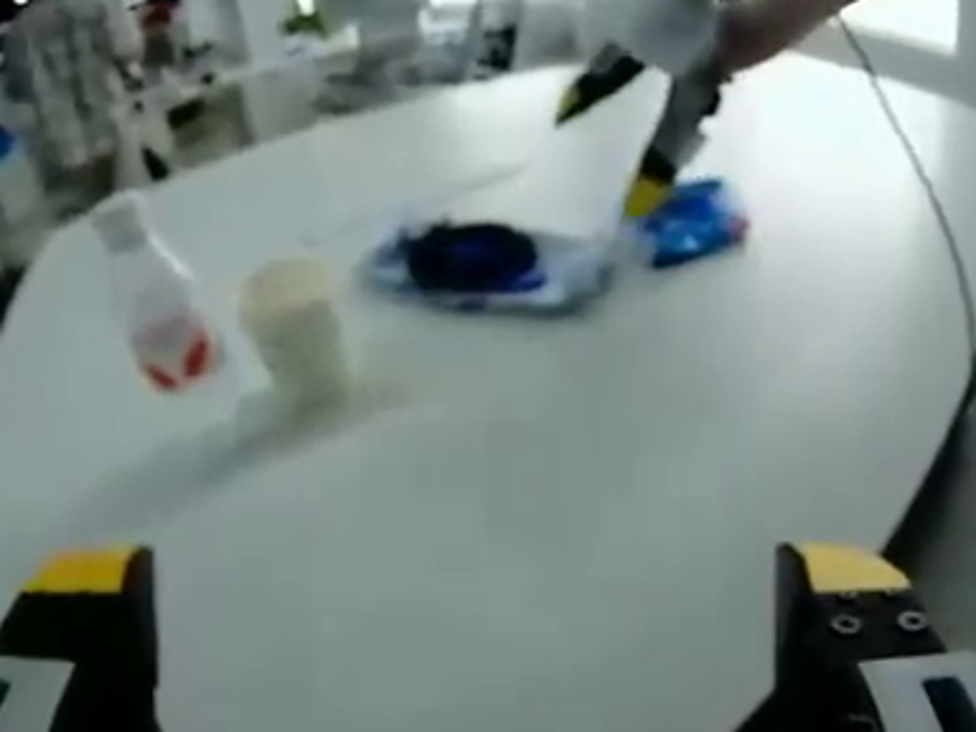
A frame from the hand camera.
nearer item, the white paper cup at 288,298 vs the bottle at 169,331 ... the bottle
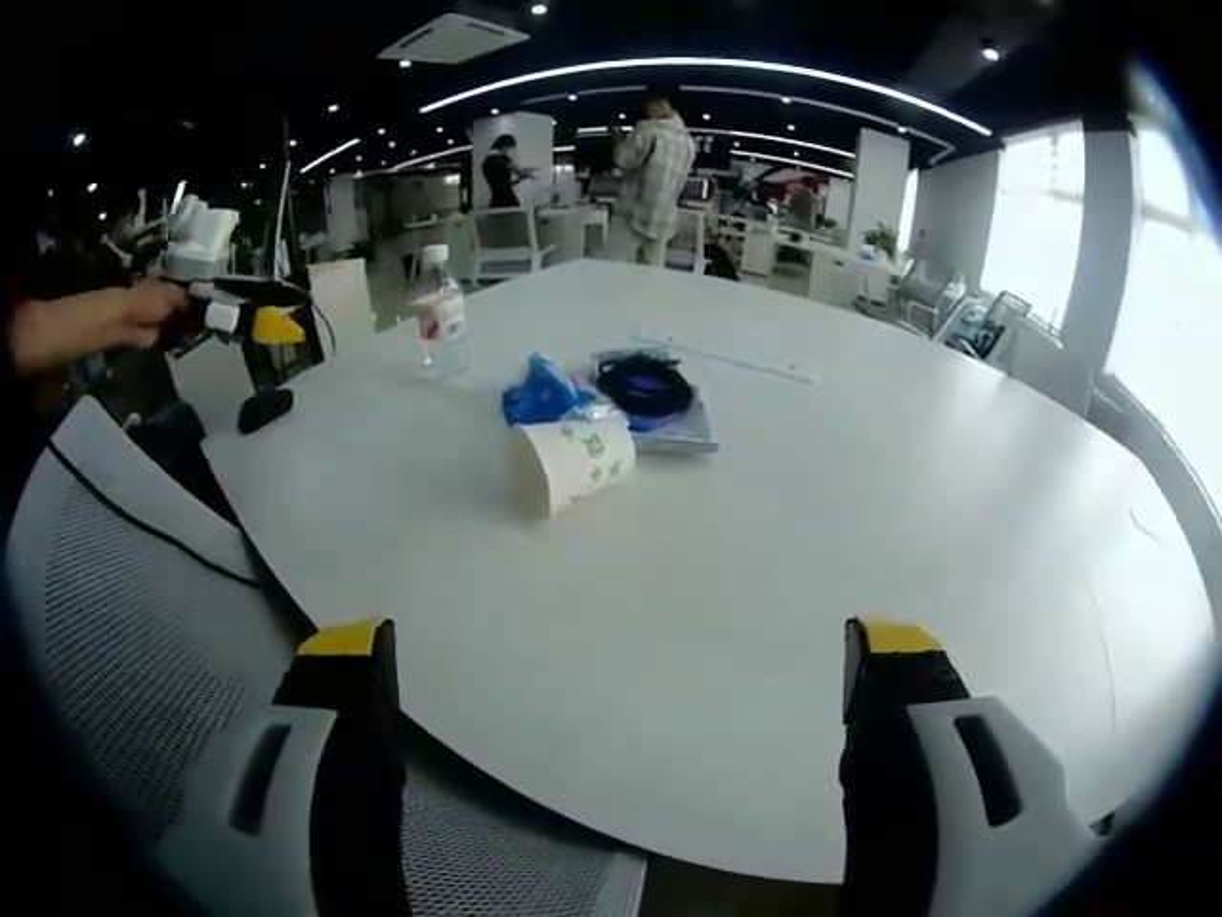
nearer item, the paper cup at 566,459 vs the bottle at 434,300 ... the paper cup
